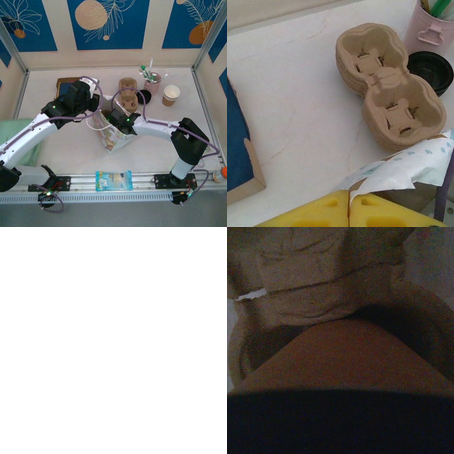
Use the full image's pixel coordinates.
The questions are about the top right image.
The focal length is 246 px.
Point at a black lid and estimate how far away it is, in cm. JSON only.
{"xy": [431, 71], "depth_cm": 45.2}
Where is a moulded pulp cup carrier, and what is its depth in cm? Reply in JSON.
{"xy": [388, 87], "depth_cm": 36.5}
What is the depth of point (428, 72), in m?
0.452
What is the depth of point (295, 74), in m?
0.463
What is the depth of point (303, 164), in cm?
38.0
